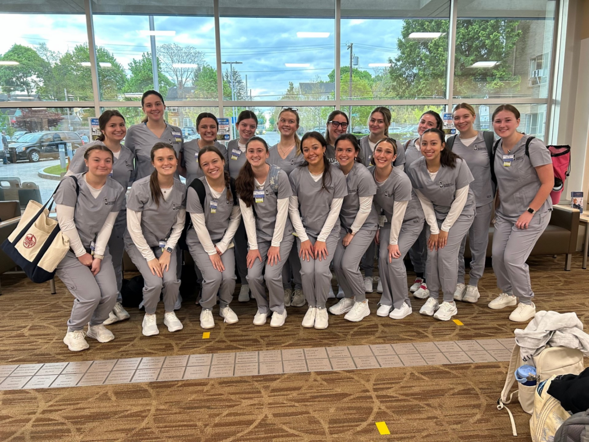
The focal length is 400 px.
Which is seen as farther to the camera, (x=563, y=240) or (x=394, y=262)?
(x=563, y=240)

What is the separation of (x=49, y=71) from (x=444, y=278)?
17.9 ft

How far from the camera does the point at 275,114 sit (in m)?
5.59

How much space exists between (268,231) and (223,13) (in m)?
3.64

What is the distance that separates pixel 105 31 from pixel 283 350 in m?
4.87

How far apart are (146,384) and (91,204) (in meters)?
1.31

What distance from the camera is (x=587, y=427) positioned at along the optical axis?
1.33m

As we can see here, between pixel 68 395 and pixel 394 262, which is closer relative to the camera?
pixel 68 395

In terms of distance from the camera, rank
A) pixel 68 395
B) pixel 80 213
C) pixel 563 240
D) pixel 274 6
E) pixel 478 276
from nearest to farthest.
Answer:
pixel 68 395 < pixel 80 213 < pixel 478 276 < pixel 563 240 < pixel 274 6

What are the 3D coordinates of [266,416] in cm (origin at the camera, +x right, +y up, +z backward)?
(-14, -100, -202)

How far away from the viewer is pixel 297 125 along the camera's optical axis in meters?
3.36

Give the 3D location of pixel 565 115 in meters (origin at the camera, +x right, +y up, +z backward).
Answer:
(3.82, 1.48, -5.58)

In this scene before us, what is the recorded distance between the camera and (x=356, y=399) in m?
2.14

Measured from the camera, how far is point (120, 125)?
319 centimetres

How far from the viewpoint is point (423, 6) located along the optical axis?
5.48 metres

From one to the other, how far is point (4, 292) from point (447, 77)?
238 inches

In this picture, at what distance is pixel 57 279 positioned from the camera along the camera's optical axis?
4.30 metres

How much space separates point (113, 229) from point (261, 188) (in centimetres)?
124

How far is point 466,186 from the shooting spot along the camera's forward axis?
120 inches

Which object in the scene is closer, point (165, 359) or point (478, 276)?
point (165, 359)

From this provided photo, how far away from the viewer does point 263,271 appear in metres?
3.23

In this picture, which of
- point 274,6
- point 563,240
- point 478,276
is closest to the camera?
point 478,276

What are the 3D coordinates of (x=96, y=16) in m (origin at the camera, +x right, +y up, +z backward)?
(-2.59, 2.67, -5.18)
